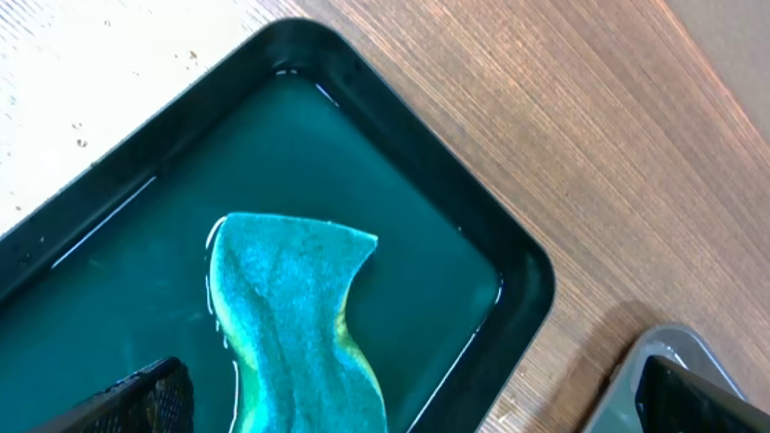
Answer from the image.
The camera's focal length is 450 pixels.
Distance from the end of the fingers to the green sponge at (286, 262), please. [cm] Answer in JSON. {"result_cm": 10.6}
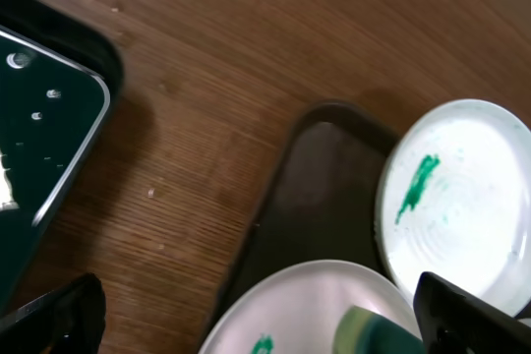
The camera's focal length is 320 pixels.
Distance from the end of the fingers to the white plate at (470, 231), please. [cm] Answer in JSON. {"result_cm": 27.2}
